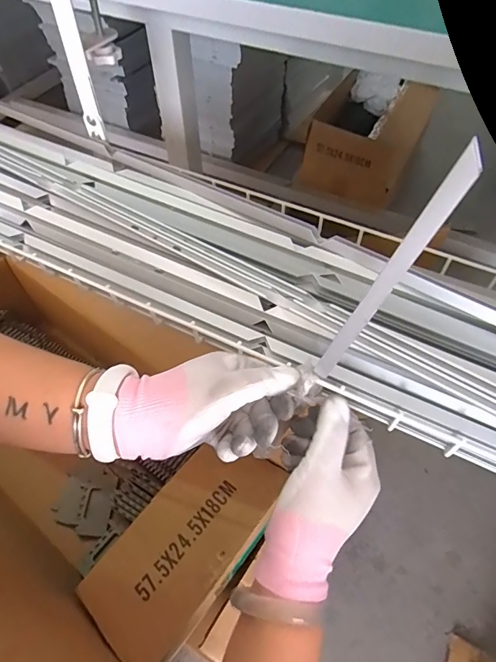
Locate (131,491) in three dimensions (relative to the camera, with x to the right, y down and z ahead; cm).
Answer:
(-16.6, 22.8, 58.8)

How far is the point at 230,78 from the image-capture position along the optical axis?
105.9cm

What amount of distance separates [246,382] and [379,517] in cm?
64.2

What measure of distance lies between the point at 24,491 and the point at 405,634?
0.669m

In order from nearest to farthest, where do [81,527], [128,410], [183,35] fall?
[128,410] → [183,35] → [81,527]

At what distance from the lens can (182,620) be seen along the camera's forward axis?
403mm

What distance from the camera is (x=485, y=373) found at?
0.318 meters

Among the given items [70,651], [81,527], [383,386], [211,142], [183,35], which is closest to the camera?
[383,386]

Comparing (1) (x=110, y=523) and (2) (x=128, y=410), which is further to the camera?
(1) (x=110, y=523)

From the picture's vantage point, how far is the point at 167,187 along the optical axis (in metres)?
0.437

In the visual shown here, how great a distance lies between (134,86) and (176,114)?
806 millimetres

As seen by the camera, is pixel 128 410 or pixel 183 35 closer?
pixel 128 410

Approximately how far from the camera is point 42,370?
0.296 meters

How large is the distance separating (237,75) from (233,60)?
0.124 feet

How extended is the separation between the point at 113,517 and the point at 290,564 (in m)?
0.410

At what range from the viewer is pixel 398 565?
2.465 ft

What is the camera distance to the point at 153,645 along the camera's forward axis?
1.291ft

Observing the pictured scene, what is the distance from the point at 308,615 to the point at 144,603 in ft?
0.751

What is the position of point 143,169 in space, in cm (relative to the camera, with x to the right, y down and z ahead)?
(-11.7, -18.1, 46.1)

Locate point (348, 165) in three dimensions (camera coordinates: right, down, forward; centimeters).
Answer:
(25.5, -42.1, 104.6)

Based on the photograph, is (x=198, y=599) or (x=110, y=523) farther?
(x=110, y=523)

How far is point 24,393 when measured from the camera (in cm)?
28.4

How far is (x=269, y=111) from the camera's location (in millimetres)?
1305
